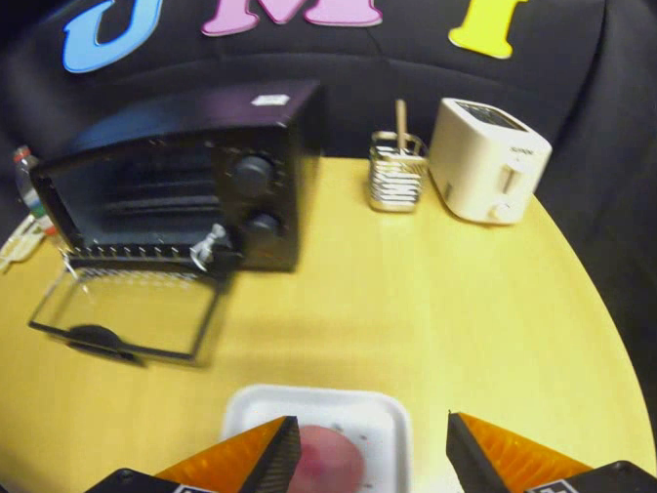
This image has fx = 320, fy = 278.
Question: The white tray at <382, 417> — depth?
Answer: The camera is 24.1 centimeters from the white tray at <382, 417>.

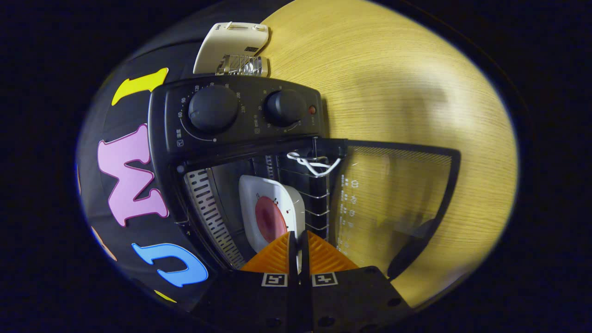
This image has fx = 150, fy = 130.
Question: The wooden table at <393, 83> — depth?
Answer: The camera is 10.6 centimeters from the wooden table at <393, 83>.

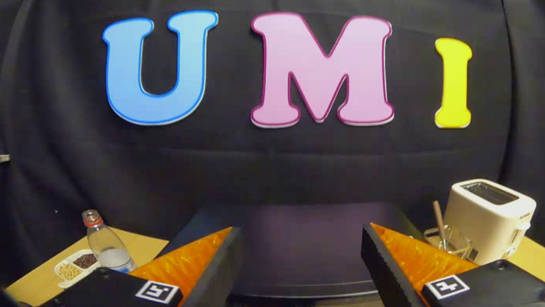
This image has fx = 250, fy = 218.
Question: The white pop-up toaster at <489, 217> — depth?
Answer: The camera is 34.8 centimeters from the white pop-up toaster at <489, 217>.

